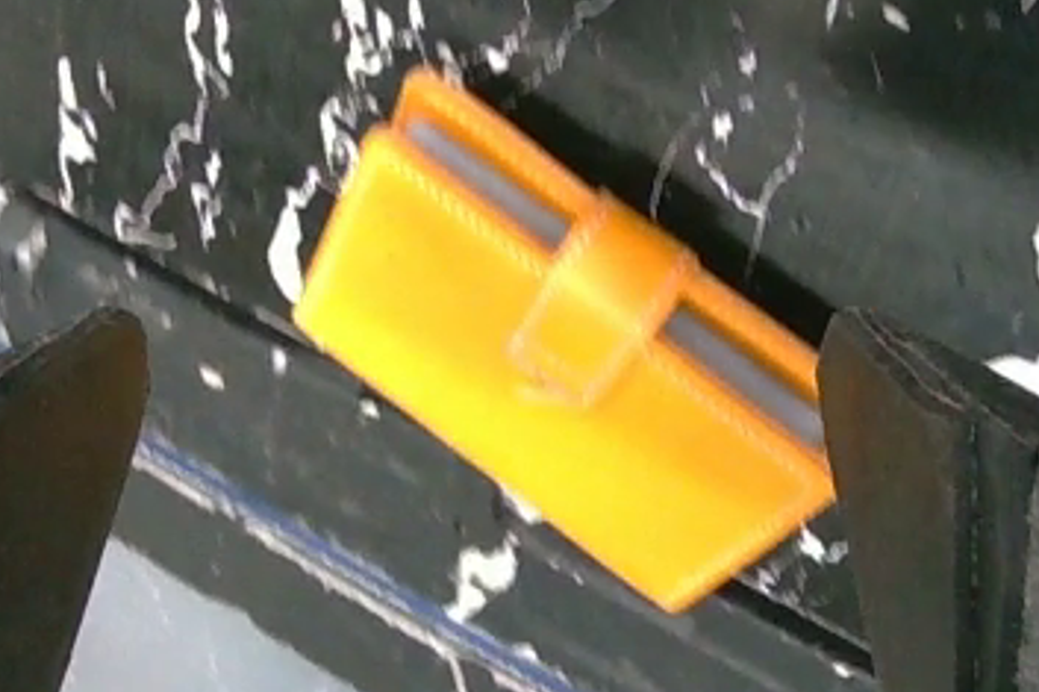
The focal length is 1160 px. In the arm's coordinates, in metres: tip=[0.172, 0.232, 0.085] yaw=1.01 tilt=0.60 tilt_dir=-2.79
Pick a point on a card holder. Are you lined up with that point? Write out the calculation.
Card holder: pixel (487, 290)
Where the gripper would land if it went straight down: (681, 112)
Offset right in the image ~ -0.027 m
Offset up in the image ~ -0.032 m
Image right, in the arm's axes = (cos(yaw), sin(yaw)) = (cos(1.01), sin(1.01)) = (0.532, 0.847)
Image up, in the arm's axes = (-sin(yaw), cos(yaw)) = (-0.847, 0.532)
Move = offset right * image right + offset up * image up = -0.027 * (0.532, 0.847) + (-0.032) * (-0.847, 0.532) = (0.013, -0.040) m
New position = tip + move = (0.172, 0.232) + (0.013, -0.040) = (0.185, 0.192) m
Length of the move = sqrt(0.013**2 + (-0.040)**2) = 0.042 m
Lined up (within 0.02 m)? 0.042 >= 0.02, so no
